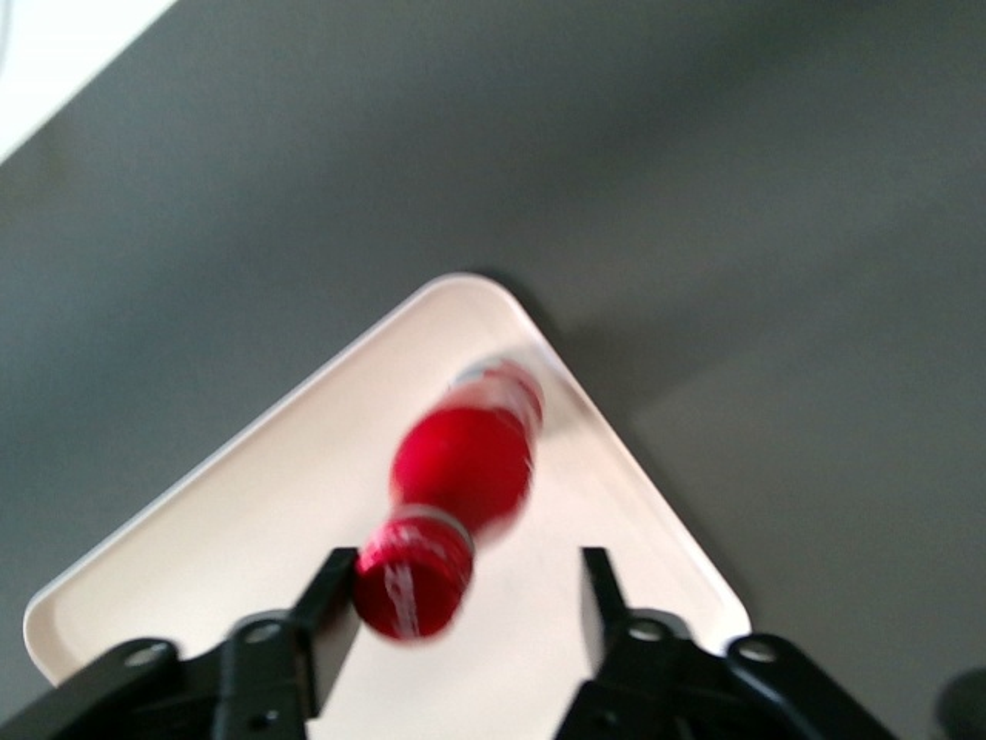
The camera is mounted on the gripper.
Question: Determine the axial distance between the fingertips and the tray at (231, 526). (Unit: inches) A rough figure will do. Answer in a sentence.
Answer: In the pointing direction, the distance still to close between the jaws and the tray at (231, 526) is 7 in.

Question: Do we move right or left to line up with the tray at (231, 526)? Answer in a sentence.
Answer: To grasp the tray at (231, 526), the jaws have to slide left.

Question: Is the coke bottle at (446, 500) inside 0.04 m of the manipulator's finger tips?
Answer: Yes.

